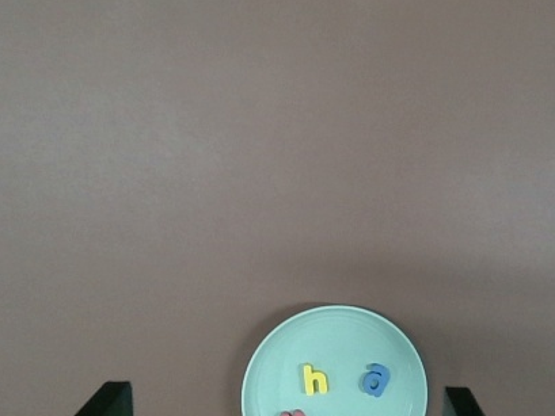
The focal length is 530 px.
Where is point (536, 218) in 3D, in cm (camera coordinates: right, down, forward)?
(29.9, 1.2, 58.3)

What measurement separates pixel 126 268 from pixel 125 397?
440 mm

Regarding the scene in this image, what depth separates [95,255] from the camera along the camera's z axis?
0.57 meters

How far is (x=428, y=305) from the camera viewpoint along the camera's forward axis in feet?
1.91

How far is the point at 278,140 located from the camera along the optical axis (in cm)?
57.7

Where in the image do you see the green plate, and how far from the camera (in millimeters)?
[272,371], 573 millimeters

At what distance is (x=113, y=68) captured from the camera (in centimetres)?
57.4

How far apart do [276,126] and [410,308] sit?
0.25m

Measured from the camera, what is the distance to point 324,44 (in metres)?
0.58

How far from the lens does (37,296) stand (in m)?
0.57

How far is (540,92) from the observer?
583 mm

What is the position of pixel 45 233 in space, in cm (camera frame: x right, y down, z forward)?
(-24.3, 2.7, 57.3)

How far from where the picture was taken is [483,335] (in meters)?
0.58

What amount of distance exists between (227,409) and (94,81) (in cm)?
38.0

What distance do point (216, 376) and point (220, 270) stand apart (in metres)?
0.12
